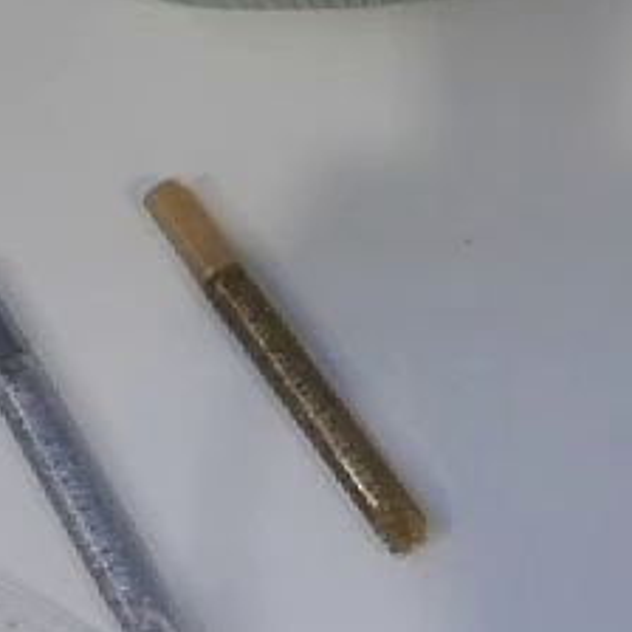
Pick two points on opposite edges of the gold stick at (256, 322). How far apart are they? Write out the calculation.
Actual size ≈ 13.0 cm
Endpoints: (157, 183), (416, 546)
Size in pixels = √((416 − 157)² + (546 − 183)²) = 446 px
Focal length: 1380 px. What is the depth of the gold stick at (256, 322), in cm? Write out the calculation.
Distance from the camera = focal length × actual size / size in pixels = 1380 × 13.0 / 446 = 40.2 cm
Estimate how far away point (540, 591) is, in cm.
40.0
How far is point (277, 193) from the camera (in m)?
0.41
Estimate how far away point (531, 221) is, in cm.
41.4
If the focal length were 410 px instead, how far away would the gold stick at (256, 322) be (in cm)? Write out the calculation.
Distance from the camera = focal length × actual size / size in pixels = 410 × 13.0 / 446 = 12.0 cm
